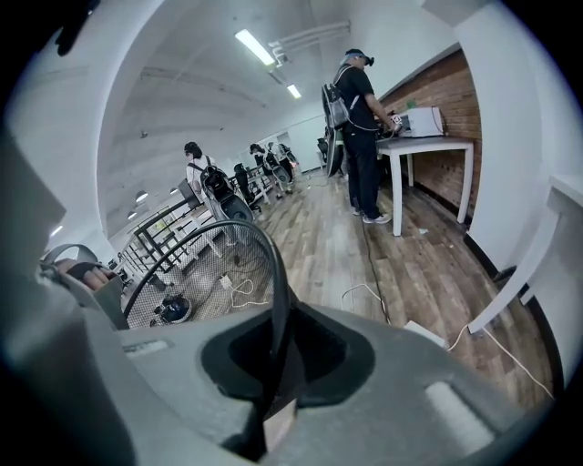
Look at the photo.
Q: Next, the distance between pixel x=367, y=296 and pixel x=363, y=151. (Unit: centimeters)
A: Just about 116.0 cm.
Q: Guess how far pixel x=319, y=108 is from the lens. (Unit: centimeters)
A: I'd estimate 398.6 cm.
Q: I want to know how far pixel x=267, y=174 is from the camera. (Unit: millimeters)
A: Looks like 3449 mm.
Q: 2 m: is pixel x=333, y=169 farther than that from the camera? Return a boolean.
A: False
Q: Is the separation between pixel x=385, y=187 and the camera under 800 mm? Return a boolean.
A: False
